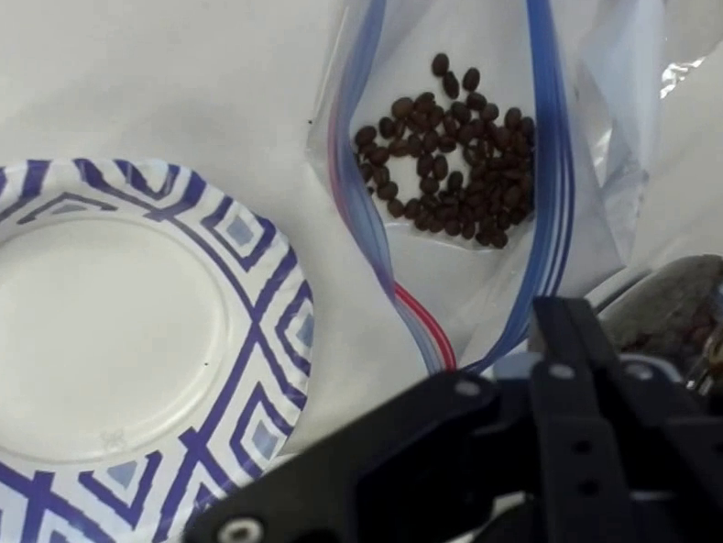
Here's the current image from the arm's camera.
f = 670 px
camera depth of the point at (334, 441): 4 inches.
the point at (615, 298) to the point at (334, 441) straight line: 12 inches.
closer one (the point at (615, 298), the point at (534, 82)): The point at (534, 82).
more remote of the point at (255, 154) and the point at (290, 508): The point at (255, 154).
